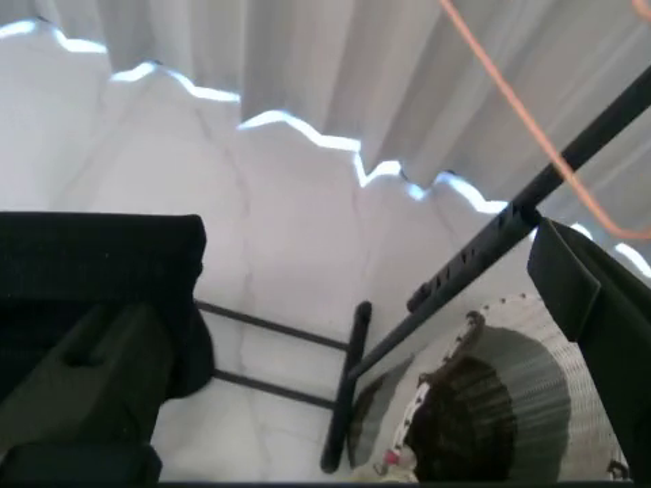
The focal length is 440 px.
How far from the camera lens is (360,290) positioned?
1.160 meters

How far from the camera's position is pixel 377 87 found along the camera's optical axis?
3.898ft

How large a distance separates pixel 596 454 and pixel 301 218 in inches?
33.07

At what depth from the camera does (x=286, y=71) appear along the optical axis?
1.233 m

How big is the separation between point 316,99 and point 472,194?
564mm

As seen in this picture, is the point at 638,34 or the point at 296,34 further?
the point at 296,34

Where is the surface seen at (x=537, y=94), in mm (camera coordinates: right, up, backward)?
(501, 354, -1022)

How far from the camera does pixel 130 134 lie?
4.042 feet

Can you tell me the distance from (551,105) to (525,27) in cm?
22.1

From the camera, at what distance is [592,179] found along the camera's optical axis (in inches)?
44.72

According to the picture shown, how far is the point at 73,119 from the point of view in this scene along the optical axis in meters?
1.216

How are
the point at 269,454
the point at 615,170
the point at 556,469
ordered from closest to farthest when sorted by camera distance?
the point at 556,469 < the point at 269,454 < the point at 615,170

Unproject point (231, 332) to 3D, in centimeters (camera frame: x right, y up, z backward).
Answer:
(-22.0, -20.8, -104.0)

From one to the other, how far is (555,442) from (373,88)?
0.933 meters

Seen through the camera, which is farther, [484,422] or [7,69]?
[7,69]

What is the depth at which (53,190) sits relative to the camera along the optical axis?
111.0 centimetres

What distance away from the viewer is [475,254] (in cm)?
48.4

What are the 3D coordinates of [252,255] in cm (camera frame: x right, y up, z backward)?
(-18.6, -2.9, -114.4)

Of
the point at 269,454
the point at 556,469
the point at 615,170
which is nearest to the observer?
the point at 556,469

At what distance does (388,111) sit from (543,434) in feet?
2.761

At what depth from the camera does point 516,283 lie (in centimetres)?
128.8

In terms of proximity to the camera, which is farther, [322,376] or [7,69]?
[7,69]

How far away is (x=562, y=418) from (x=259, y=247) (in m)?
0.774
